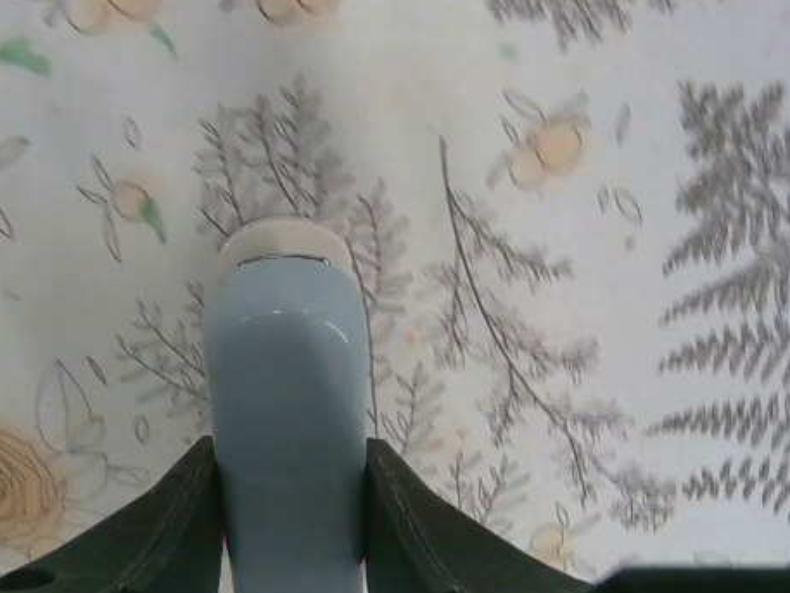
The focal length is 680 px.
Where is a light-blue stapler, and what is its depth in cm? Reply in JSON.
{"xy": [287, 460], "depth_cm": 12.1}
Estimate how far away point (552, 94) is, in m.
0.141
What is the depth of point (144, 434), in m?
0.173
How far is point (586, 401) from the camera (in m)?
0.170
